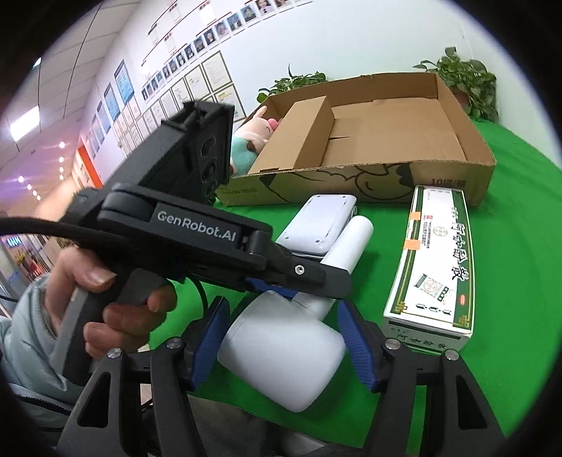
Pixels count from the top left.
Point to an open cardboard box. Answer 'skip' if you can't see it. (382, 140)
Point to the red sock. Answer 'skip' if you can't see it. skip
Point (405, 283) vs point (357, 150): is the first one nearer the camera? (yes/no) yes
